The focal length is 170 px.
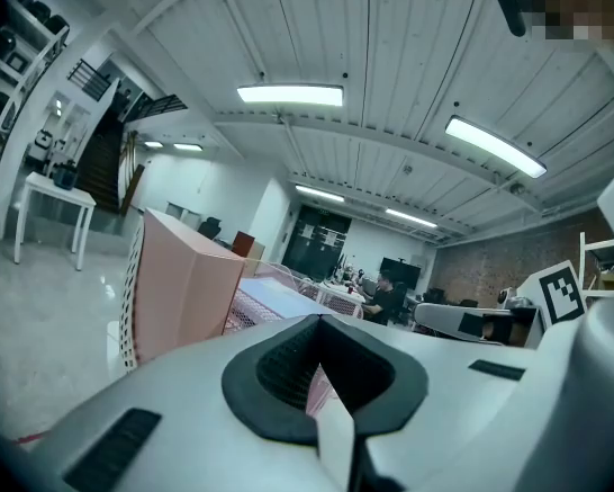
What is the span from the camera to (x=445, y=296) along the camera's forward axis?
3.45 metres

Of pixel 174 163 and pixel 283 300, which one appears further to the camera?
pixel 174 163

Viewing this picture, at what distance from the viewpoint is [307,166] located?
353.0 cm

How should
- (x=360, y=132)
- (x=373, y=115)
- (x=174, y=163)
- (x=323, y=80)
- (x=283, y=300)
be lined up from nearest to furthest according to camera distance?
(x=283, y=300) → (x=323, y=80) → (x=373, y=115) → (x=360, y=132) → (x=174, y=163)

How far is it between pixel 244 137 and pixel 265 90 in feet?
6.59

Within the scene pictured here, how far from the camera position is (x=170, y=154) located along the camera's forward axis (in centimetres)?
391.8

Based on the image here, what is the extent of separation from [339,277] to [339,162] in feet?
7.19

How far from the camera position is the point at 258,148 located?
332.4 cm

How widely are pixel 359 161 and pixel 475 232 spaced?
134.14 inches

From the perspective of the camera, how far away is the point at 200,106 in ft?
6.92

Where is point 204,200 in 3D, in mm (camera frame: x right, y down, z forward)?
(-2443, -1024, 3615)

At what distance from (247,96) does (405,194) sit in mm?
3311

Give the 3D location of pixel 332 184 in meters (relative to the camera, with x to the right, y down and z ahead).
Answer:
(0.612, -1.514, 3.938)

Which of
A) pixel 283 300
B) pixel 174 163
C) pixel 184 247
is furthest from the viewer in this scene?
pixel 174 163

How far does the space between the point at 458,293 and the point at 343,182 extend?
149.53 inches

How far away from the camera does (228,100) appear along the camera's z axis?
207.1 centimetres

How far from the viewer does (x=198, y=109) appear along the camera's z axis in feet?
6.94

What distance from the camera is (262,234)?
12.858 feet

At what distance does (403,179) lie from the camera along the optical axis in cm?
269.6

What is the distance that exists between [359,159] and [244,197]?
8.032 ft

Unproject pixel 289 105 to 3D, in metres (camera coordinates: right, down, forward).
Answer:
(-0.272, -1.954, 1.920)

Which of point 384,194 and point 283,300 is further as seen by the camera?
point 384,194

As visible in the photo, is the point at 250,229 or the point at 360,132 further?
the point at 250,229
